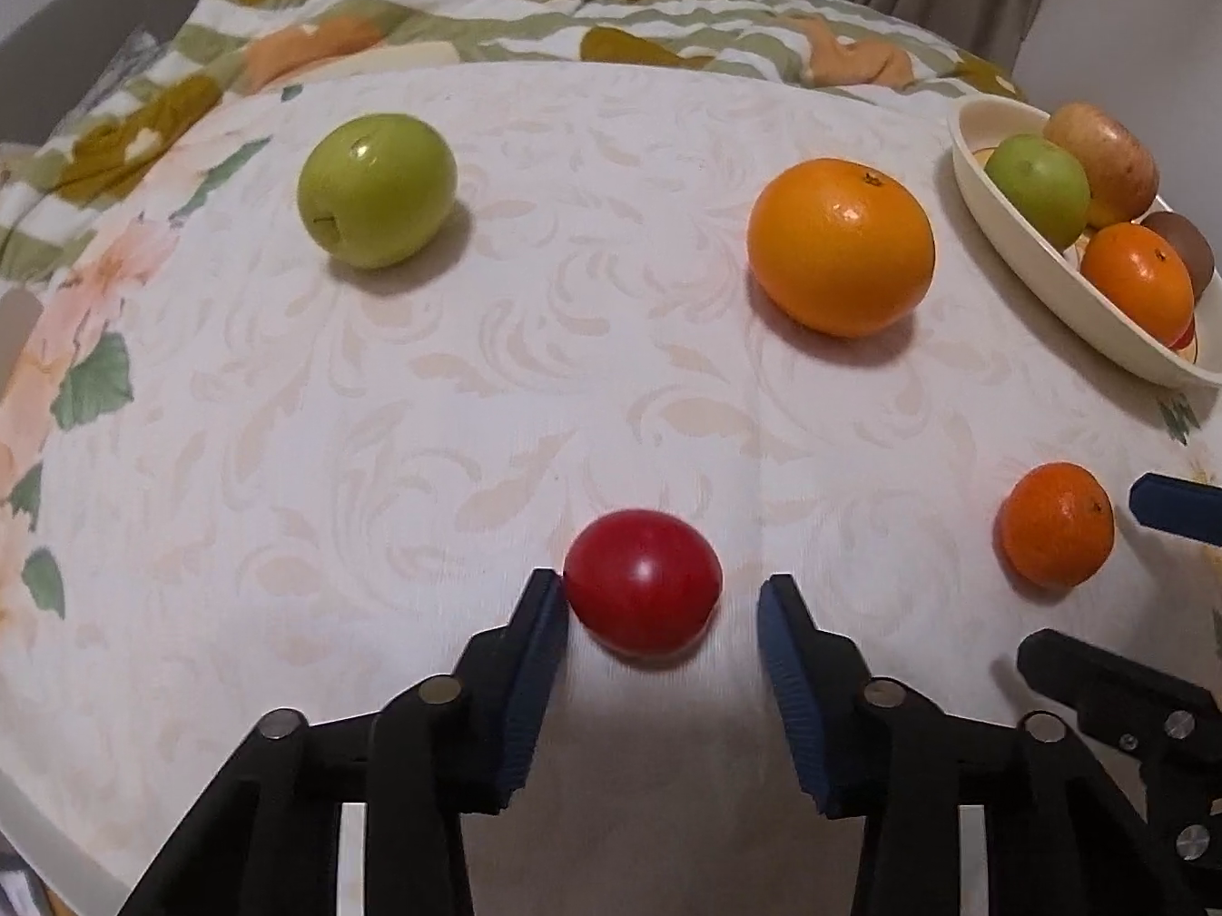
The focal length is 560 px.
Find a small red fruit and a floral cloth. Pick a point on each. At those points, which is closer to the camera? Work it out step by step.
Small red fruit: pixel (643, 590), depth ≈ 10.4 cm
Floral cloth: pixel (451, 396), depth ≈ 14.8 cm
Depths: 10.4 < 14.8
Closer: small red fruit
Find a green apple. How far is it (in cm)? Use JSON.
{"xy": [378, 189], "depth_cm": 13.7}
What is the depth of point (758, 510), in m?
0.140
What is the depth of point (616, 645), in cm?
10.7
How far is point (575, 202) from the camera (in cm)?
19.1
